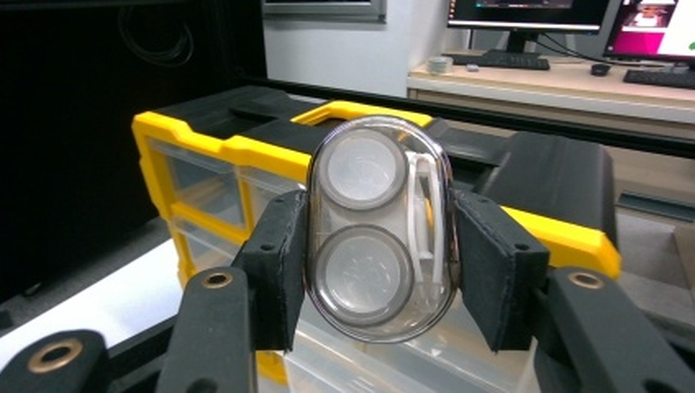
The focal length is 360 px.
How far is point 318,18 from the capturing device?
1.433 meters

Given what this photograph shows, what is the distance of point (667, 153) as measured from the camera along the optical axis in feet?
2.788

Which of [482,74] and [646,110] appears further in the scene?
[482,74]

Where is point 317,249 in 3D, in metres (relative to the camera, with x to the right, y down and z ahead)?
(-0.008, 0.014, 0.096)

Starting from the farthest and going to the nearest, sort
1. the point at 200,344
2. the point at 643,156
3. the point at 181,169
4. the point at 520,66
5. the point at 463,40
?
the point at 463,40 > the point at 520,66 > the point at 643,156 > the point at 181,169 > the point at 200,344

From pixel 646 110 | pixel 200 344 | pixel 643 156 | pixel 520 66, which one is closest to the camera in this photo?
pixel 200 344

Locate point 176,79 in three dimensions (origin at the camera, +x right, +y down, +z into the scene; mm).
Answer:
(-701, -480, 1457)

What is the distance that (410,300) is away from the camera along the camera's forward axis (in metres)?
0.090

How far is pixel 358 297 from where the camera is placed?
0.301ft

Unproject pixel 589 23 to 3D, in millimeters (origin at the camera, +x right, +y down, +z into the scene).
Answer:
(929, -662, 1354)

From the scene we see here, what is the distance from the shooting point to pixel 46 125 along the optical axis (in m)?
1.162

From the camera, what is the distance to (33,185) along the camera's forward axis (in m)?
1.188

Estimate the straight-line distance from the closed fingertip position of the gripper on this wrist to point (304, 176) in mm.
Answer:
142

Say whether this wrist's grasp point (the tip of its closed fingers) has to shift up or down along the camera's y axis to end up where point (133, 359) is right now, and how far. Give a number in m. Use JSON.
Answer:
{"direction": "down", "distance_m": 0.022}

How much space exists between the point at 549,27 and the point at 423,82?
0.593 meters

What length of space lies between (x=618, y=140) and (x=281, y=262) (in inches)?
42.70

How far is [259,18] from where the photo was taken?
4.888 feet

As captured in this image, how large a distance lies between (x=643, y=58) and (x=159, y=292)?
66.80 inches

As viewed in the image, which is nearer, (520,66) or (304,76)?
(520,66)

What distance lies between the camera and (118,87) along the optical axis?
1297mm

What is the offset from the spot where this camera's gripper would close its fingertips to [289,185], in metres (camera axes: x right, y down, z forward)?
(-0.051, -0.014, 0.148)

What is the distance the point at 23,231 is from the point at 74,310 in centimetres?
97.3

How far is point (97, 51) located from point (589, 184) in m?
1.491

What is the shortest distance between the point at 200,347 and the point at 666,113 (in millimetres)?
1410

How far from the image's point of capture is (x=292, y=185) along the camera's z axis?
0.258 m

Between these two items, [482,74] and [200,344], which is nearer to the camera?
[200,344]

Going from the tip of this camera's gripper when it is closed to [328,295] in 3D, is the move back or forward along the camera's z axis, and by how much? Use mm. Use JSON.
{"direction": "back", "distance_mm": 19}
